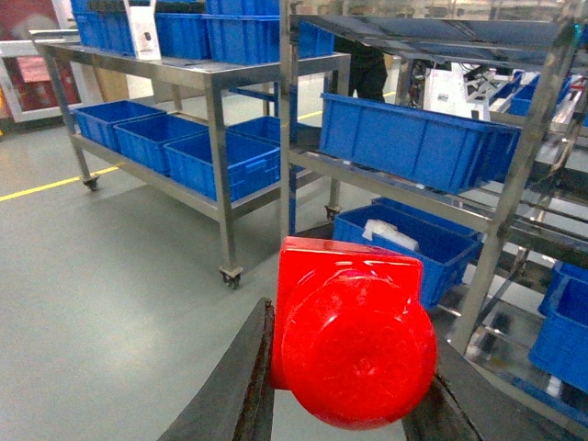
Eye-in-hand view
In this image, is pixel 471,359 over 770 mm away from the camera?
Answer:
yes
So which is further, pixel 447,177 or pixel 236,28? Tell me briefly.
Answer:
Of pixel 447,177 and pixel 236,28, the one with the larger depth is pixel 236,28.
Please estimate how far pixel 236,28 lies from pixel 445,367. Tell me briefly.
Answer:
The real-world distance between pixel 236,28 and pixel 445,367 is approximately 1566 mm.
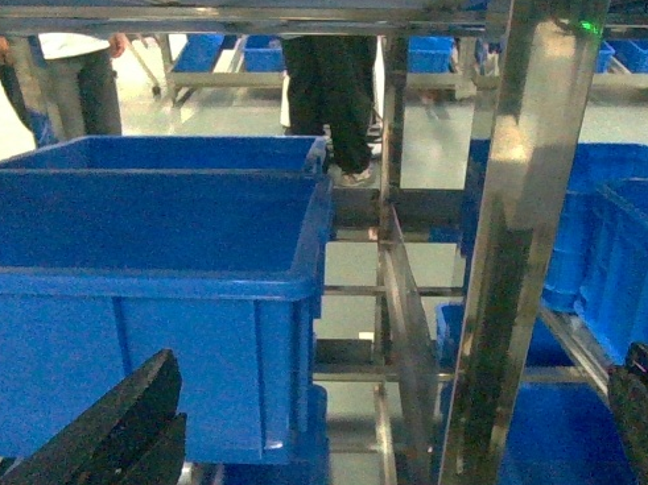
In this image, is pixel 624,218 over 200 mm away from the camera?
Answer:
yes
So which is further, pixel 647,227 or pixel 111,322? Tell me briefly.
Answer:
Of pixel 647,227 and pixel 111,322, the one with the larger depth is pixel 647,227.
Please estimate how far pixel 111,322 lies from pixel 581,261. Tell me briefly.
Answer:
The real-world distance between pixel 111,322 and pixel 581,261 is approximately 516 mm.
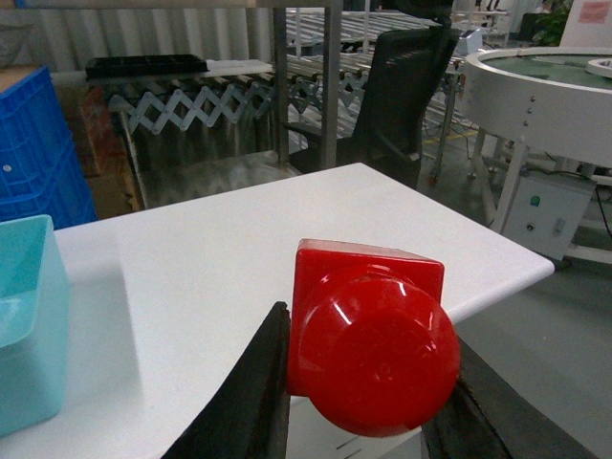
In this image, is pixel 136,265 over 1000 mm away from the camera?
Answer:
no
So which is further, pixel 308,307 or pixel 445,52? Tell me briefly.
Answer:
Of pixel 308,307 and pixel 445,52, the one with the larger depth is pixel 445,52.
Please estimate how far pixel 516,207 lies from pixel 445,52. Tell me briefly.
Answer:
The real-world distance between pixel 516,207 and pixel 445,52 is approximately 711 mm.
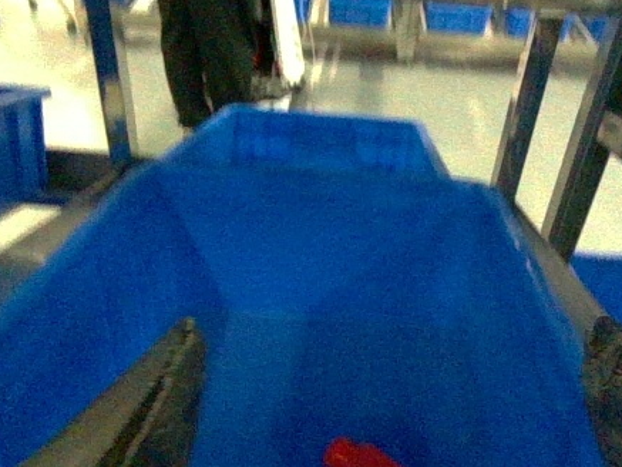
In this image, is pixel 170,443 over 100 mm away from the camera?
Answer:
no
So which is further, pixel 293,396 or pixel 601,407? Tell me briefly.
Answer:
Of pixel 293,396 and pixel 601,407, the one with the larger depth is pixel 293,396.
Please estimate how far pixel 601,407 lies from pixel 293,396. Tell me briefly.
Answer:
The real-world distance between pixel 601,407 and pixel 293,396 is approximately 445 mm.
